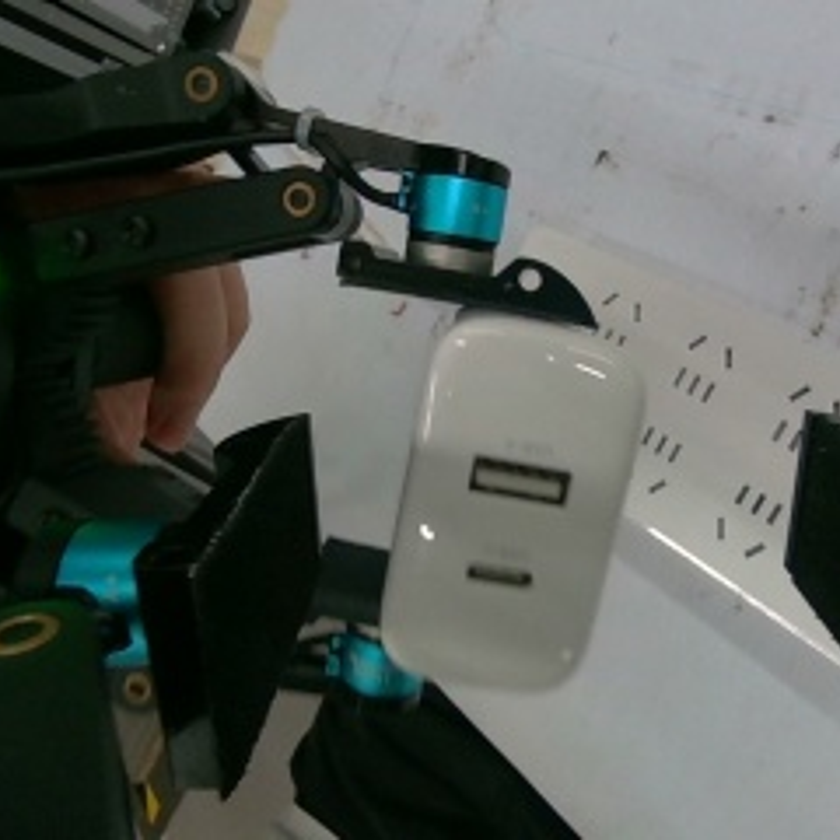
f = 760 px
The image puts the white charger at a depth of three inches.
